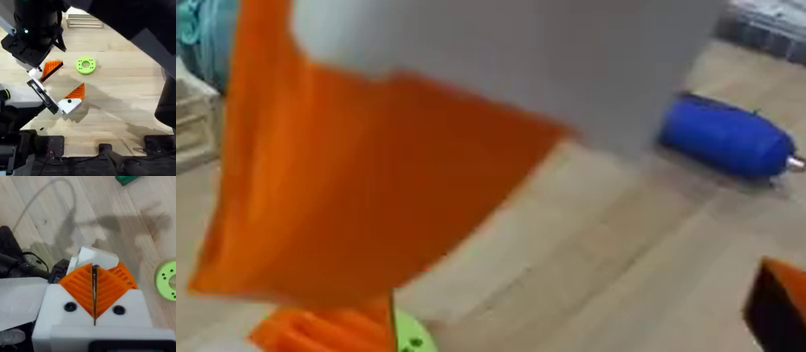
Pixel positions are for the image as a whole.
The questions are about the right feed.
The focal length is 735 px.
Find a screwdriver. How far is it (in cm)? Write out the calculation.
Pixel: (727, 131)
Edge pixels: (729, 173), (757, 115)
Size in the image = √((757 - 729)² + (173 - 115)²) = 64 px
True size ≈ 4.7 cm
Distance = focal length × true size / size in the image = 735 × 4.7 / 64 = 54.0 cm
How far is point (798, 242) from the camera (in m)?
0.51
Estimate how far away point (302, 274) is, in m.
0.10
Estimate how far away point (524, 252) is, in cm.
47.6
